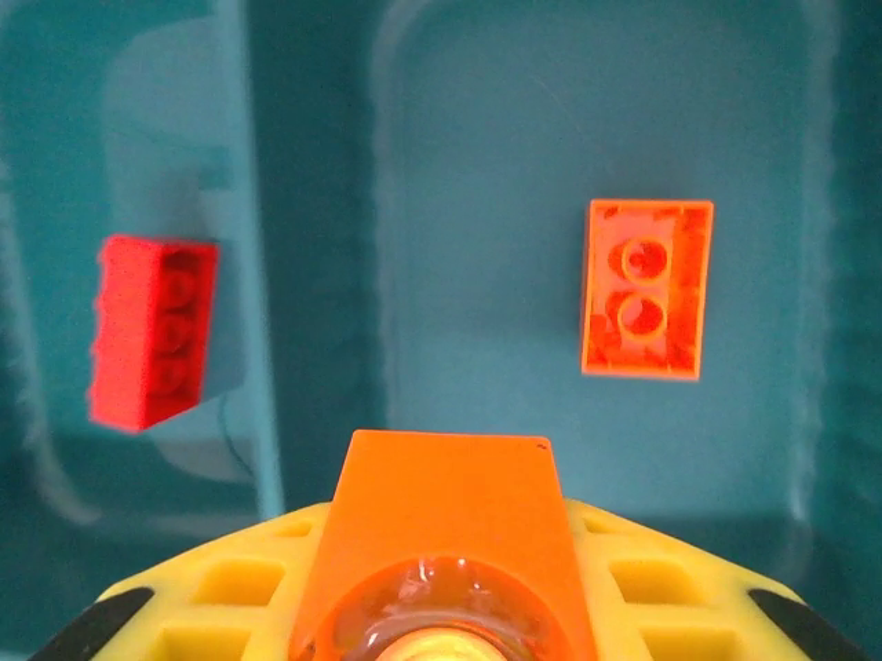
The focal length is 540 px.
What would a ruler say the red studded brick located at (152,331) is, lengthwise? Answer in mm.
65

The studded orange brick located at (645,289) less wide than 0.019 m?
No

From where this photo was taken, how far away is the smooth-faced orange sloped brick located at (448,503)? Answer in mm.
70

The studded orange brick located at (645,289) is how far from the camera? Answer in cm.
15.0

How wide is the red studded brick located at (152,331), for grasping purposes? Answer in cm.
3.8

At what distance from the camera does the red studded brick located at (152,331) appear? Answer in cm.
17.8

